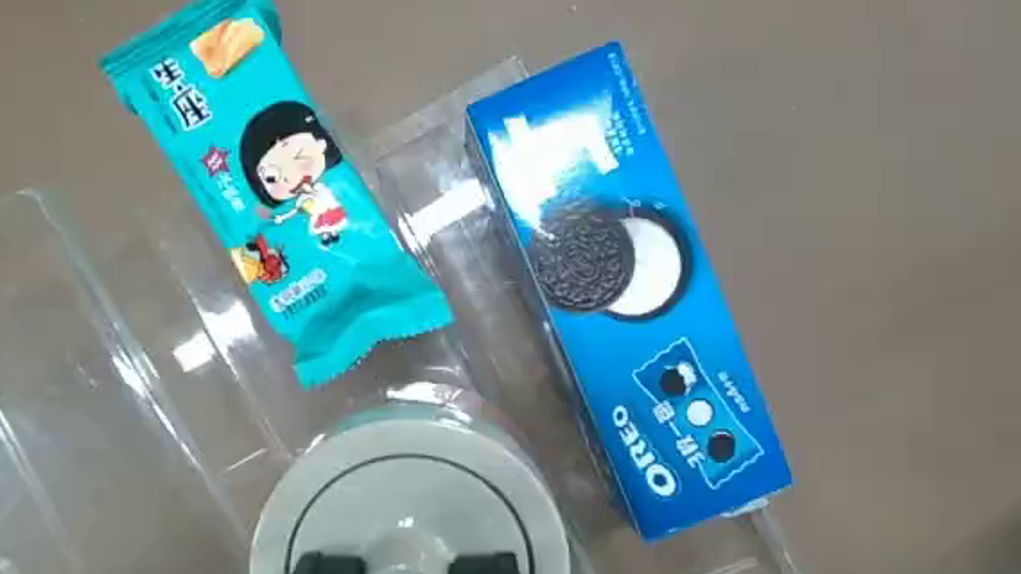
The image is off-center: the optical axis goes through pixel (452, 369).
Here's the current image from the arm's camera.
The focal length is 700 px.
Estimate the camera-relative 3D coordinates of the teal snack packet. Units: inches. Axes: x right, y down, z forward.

(-2.9, -3.4, 8.2)

